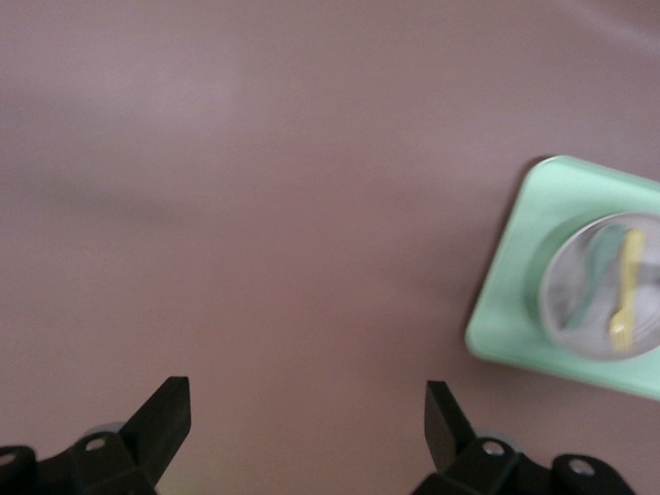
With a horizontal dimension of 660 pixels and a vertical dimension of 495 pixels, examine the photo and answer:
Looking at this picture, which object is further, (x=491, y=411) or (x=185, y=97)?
(x=491, y=411)

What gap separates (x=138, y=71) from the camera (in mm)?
438

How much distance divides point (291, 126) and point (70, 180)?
0.268m

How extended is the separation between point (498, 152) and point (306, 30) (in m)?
0.257

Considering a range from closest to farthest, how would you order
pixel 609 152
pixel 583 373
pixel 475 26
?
pixel 475 26, pixel 609 152, pixel 583 373

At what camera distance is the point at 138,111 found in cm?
44.9

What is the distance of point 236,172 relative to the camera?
1.534 feet

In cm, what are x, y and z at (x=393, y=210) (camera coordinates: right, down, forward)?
(7.2, -4.9, 48.2)

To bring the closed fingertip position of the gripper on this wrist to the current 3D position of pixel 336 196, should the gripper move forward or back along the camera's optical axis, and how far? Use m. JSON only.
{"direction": "forward", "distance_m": 0.312}

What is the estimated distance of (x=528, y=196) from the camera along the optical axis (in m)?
0.475

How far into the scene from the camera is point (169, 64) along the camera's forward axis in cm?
43.7

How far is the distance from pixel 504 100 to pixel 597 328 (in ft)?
0.983

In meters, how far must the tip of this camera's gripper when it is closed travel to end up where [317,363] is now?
0.377

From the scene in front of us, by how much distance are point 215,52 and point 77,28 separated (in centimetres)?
14.7

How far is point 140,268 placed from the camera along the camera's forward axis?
1.621 feet

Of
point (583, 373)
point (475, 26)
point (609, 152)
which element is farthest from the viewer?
point (583, 373)

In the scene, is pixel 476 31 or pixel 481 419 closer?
pixel 476 31

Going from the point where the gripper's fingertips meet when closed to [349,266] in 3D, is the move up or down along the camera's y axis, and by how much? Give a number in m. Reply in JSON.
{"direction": "up", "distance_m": 0.044}

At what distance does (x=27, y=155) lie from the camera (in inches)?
18.04

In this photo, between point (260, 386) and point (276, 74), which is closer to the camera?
point (276, 74)

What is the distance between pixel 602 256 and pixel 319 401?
0.403 m

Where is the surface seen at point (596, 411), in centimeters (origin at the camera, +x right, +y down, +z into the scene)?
(37.0, 22.5, 55.7)

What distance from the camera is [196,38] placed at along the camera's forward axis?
43.1 centimetres

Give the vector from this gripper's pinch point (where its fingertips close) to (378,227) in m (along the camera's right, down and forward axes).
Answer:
(0.066, -0.092, 0.323)

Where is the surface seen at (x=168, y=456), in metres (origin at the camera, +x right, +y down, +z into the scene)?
(-0.055, 0.069, 0.133)

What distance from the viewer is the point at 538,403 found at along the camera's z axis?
0.552m

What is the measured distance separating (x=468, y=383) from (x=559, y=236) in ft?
0.739
